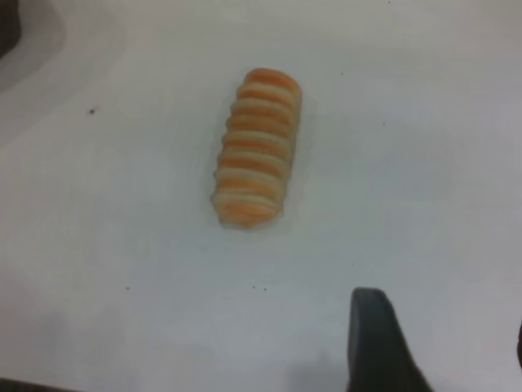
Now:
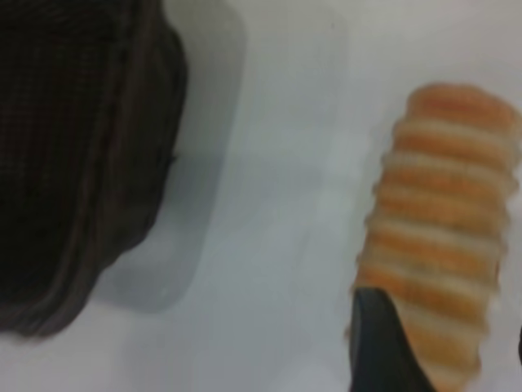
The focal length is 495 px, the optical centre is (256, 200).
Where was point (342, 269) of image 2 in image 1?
[207, 177]
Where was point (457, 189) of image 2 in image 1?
[270, 115]
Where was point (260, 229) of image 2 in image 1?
[154, 158]
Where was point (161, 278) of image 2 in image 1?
[79, 194]
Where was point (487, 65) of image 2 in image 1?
[284, 69]
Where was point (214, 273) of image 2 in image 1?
[121, 187]
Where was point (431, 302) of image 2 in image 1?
[259, 169]
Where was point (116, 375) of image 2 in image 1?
[41, 262]
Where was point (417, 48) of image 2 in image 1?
[247, 58]
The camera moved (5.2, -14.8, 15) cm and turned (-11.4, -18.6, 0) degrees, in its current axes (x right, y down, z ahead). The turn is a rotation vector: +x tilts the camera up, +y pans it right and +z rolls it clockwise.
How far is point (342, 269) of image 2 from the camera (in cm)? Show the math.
In image 1: (207, 177)
Lens distortion: small
Corrected for the turn = (207, 177) rotated by (11.4, 18.6, 0) degrees = (371, 74)
Parallax in y = 74 - 269 = -195 px
Pixels from centre = 74 - 200 = -126 px
Depth = (focal length · move down - pixels from centre · move ahead) / parallax = (495 · (-14.8) - (-126) · 15) / (-195) = (-7326 - (-1890)) / (-195) = -5436 / (-195) = 27.9 cm
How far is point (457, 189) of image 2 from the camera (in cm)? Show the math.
In image 1: (270, 115)
Lens distortion: small
Corrected for the turn = (270, 115) rotated by (11.4, 18.6, 0) degrees = (445, -2)
Parallax in y = -2 - 189 = -191 px
Pixels from centre = -2 - 200 = -202 px
Depth = (focal length · move down - pixels from centre · move ahead) / parallax = (495 · (-14.8) - (-202) · 15) / (-191) = (-7326 - (-3030)) / (-191) = -4296 / (-191) = 22.5 cm
